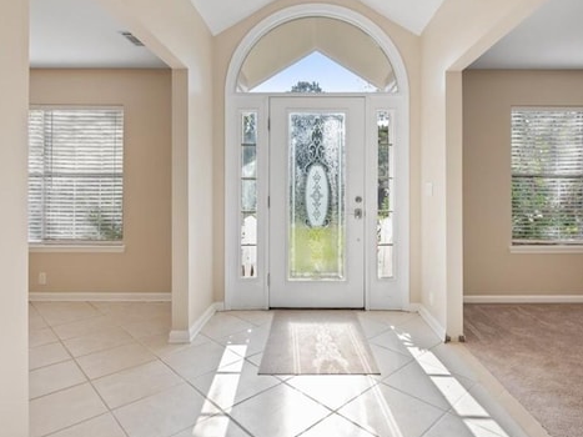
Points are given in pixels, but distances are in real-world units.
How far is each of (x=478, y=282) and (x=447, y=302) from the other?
1365 mm

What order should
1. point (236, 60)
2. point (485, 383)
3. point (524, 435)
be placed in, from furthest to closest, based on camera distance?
point (236, 60)
point (485, 383)
point (524, 435)

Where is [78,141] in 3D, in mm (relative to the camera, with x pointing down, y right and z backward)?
(-888, -2438, -4650)

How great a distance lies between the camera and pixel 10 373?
145cm

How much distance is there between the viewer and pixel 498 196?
4.32 metres

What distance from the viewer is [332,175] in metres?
4.08

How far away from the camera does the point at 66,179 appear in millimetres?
4675

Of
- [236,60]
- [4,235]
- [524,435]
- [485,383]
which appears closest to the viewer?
[4,235]

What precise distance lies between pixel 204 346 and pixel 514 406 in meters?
2.21

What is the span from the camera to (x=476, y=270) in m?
4.38

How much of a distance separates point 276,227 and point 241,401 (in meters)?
1.97

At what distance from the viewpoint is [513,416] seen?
86.2 inches

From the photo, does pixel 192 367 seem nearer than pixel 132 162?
Yes

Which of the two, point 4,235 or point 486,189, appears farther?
point 486,189

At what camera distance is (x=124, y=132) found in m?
4.58

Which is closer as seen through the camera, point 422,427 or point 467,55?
point 422,427

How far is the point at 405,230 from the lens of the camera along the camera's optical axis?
4021 millimetres

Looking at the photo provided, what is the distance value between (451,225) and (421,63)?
1770mm

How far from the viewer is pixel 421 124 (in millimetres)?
3912

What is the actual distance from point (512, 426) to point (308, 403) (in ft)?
3.63

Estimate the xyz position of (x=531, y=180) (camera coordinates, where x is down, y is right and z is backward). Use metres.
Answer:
(-0.43, 2.72, -4.35)

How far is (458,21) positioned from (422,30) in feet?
3.20

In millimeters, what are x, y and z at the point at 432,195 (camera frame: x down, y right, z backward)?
(-216, 1310, -3602)
